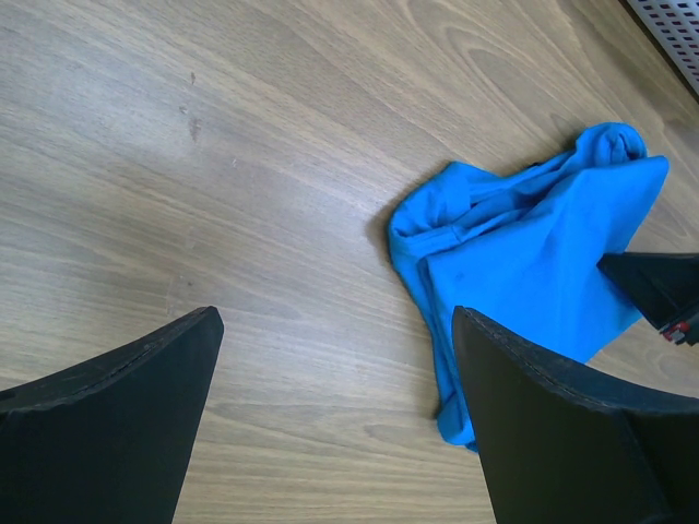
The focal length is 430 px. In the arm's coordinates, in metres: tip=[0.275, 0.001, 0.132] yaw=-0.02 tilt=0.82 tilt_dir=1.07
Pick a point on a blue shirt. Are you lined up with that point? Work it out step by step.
Blue shirt: pixel (524, 257)
Going straight down, the gripper lands at: (253, 262)
Gap right in the image ≈ 0.198 m
Gap up in the image ≈ -0.009 m
Image right, in the arm's axes = (cos(yaw), sin(yaw)) = (cos(-0.02), sin(-0.02)) = (1.000, -0.020)
Image up, in the arm's axes = (-sin(yaw), cos(yaw)) = (0.020, 1.000)
Move = gap right · image right + gap up · image up = 0.198 · (1.000, -0.020) + (-0.009) · (0.020, 1.000) = (0.198, -0.013) m
Goal = tip + move = (0.275, 0.001) + (0.198, -0.013) = (0.473, -0.012) m
Length of the move = √(0.198² + (-0.013)²) = 0.198 m
Lined up (within 0.02 m)? 0.198 ≥ 0.02, so no
